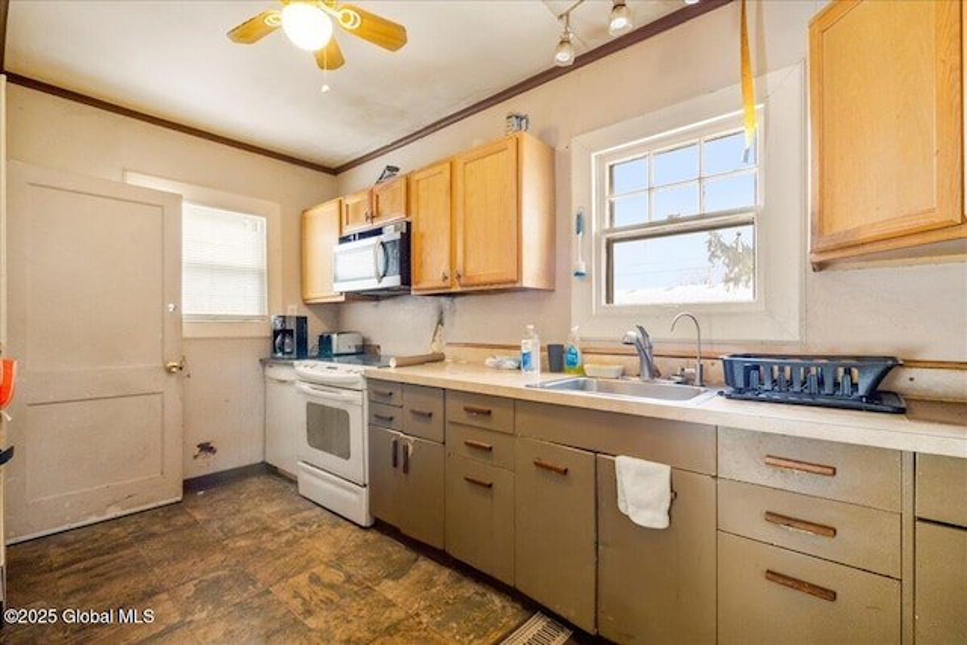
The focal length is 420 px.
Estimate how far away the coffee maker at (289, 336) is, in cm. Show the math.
Opposite edges: (289, 314), (289, 358)
Physical size ≈ 35.8 cm
Size in pixels = 358 - 314 = 44 px
Depth = focal length · physical size / size in pixels = 420 · 35.8 / 44 = 341.7 cm
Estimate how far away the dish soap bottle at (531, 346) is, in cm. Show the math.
Opposite edges: (530, 324), (530, 373)
Physical size ≈ 26.3 cm
Size in pixels = 373 - 324 = 49 px
Depth = focal length · physical size / size in pixels = 420 · 26.3 / 49 = 225.4 cm
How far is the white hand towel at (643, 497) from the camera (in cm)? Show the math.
Opposite edges: (643, 459), (643, 527)
Physical size ≈ 22.6 cm
Size in pixels = 527 - 459 = 68 px
Depth = focal length · physical size / size in pixels = 420 · 22.6 / 68 = 139.6 cm
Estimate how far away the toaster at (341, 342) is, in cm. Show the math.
Opposite edges: (317, 345), (364, 342)
Physical size ≈ 40.0 cm
Size in pixels = √((364 - 317)² + (345 - 342)²) = 47 px
Depth = focal length · physical size / size in pixels = 420 · 40.0 / 47 = 357.4 cm
